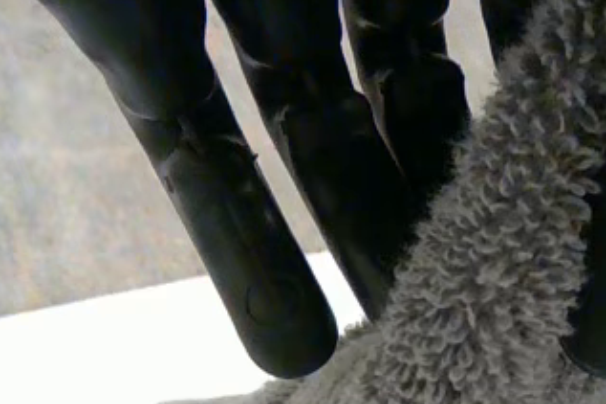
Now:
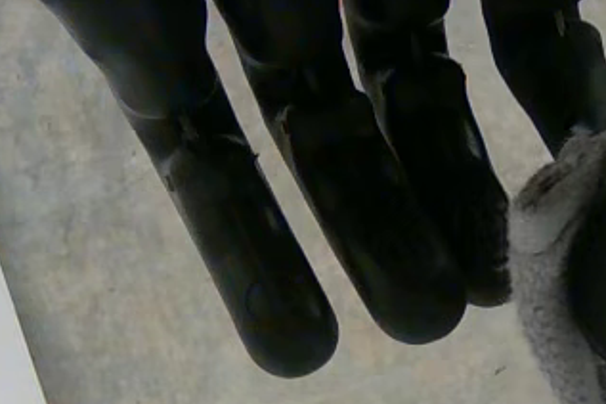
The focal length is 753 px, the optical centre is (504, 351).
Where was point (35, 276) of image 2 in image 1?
out of view
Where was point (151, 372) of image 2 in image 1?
out of view
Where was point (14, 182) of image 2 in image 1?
out of view
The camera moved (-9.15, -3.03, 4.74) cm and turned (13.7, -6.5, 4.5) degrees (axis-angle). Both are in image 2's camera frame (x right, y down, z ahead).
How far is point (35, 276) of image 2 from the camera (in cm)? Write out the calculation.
Same point in image 1: out of view, so can't triangulate
Depth ≈ 59.4 cm
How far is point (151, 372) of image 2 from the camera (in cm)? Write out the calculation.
Same point in image 1: out of view, so can't triangulate
Depth ≈ 61.4 cm
